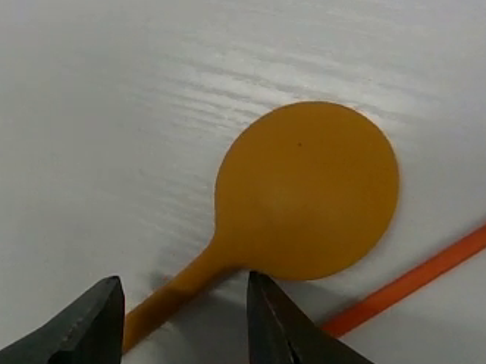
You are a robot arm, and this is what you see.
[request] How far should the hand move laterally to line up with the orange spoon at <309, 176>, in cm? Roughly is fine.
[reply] 3 cm to the right
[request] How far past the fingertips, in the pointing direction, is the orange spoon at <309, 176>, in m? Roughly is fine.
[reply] 0.01 m
